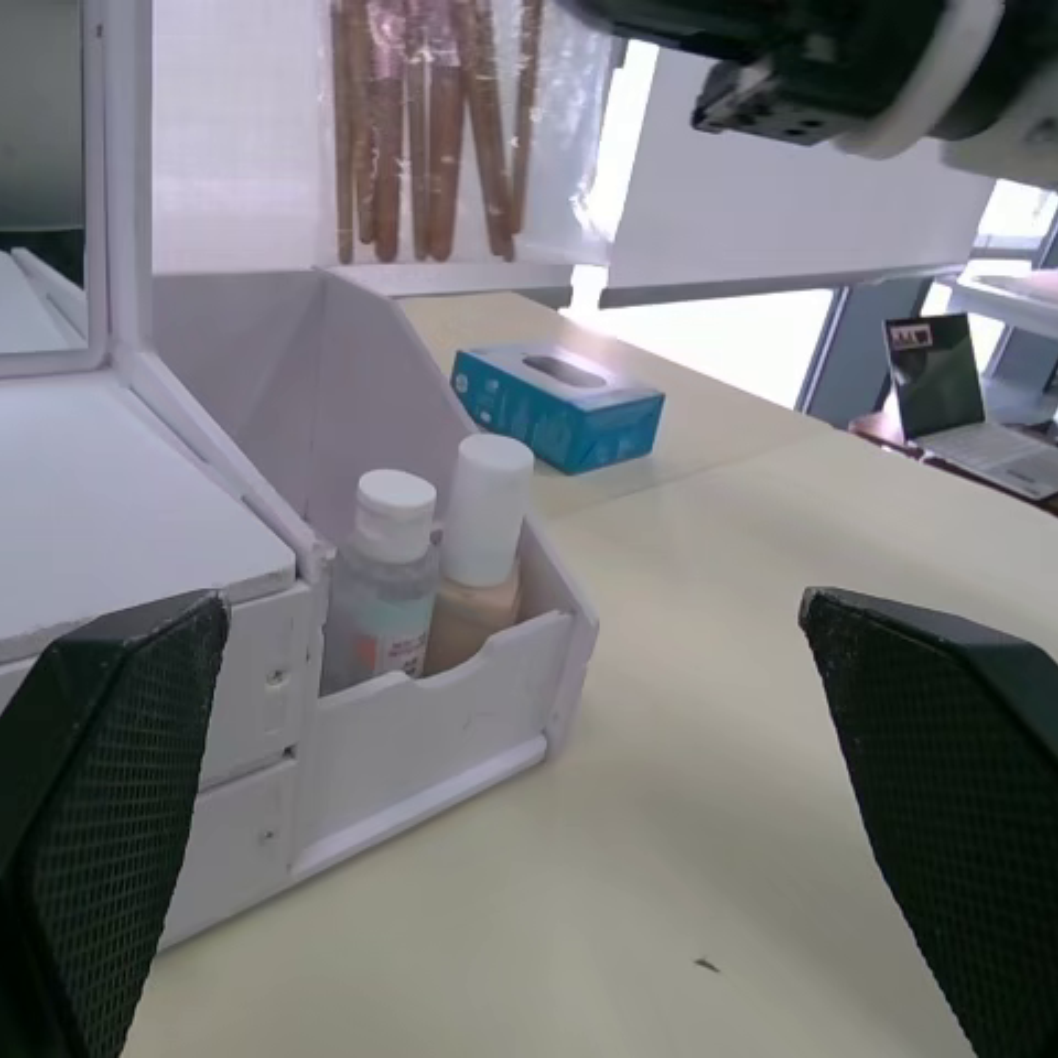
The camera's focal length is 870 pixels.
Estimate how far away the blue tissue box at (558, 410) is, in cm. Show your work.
True span ≈ 14.5 cm
Edges: (452, 367), (650, 448)
Apparent span = √((650 - 452)² + (448 - 367)²) = 214 px
Distance from the camera = focal length · true span / apparent span = 870 · 14.5 / 214 = 58.9 cm
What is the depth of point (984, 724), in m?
0.07
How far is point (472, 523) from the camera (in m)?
0.27
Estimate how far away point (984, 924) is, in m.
0.07
